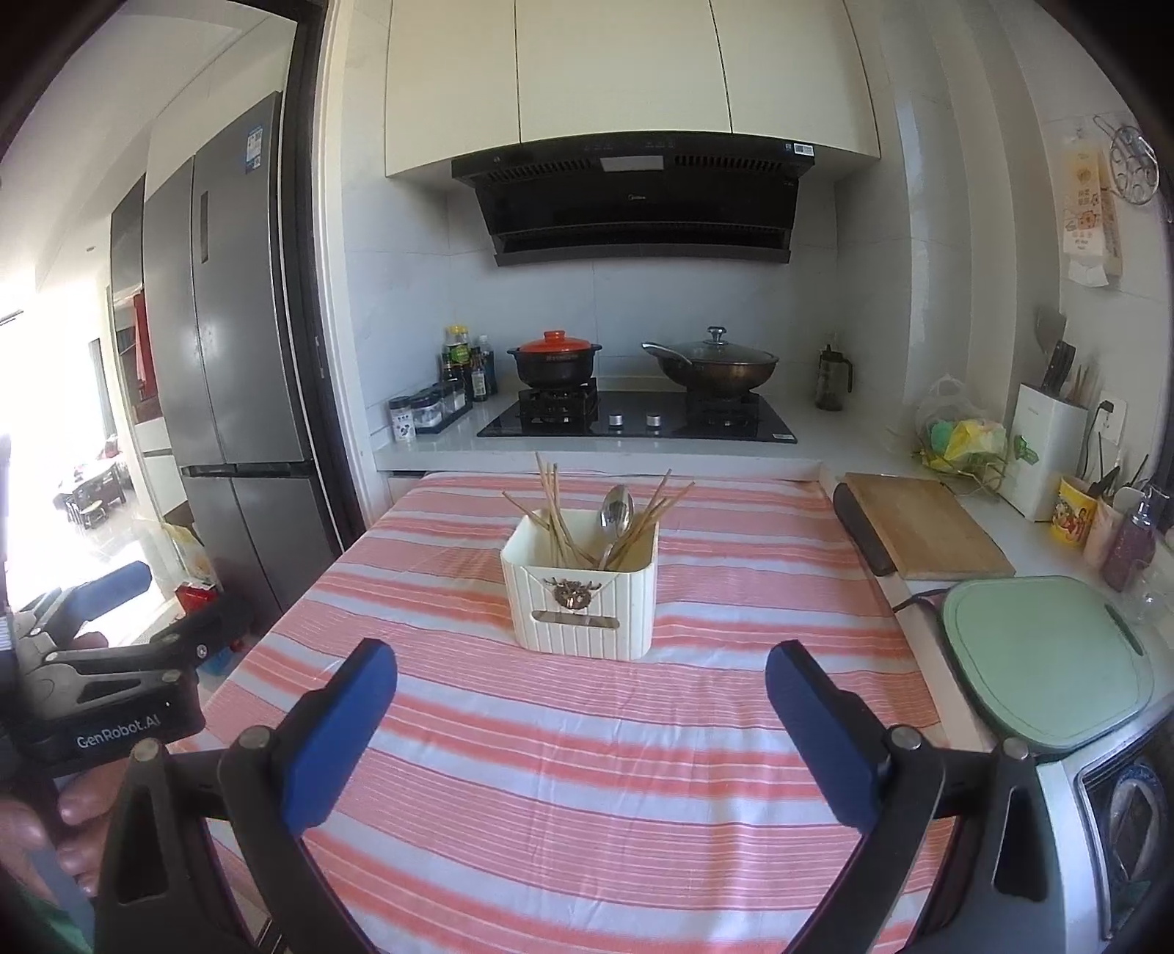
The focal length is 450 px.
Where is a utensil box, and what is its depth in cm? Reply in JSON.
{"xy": [596, 614], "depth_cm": 46.2}
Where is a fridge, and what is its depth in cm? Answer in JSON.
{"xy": [238, 465], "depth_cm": 108.3}
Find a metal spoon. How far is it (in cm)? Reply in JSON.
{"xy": [617, 508], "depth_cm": 52.2}
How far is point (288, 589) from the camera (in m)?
1.269
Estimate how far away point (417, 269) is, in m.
1.125
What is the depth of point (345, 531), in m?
1.072
